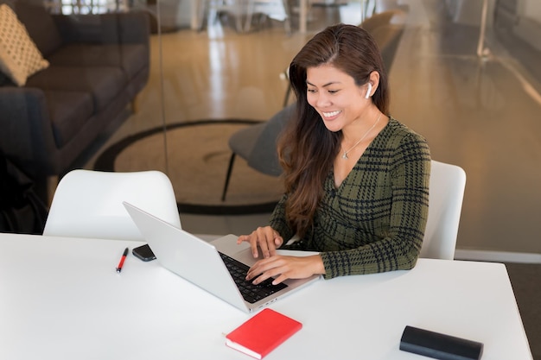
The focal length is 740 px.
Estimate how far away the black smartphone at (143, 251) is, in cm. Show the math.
Opposite edges: (133, 255), (150, 248)
True size across the view ≈ 5.2 cm
Size in pixels = √((150 − 133)² + (255 − 248)²) = 18 px
Depth = focal length × true size / size in pixels = 740 × 5.2 / 18 = 213.8 cm
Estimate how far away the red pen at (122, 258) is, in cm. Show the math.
Opposite edges: (128, 247), (117, 272)
True size across the view ≈ 7.4 cm
Size in pixels = √((128 − 117)² + (272 − 247)²) = 27 px
Depth = focal length × true size / size in pixels = 740 × 7.4 / 27 = 202.8 cm
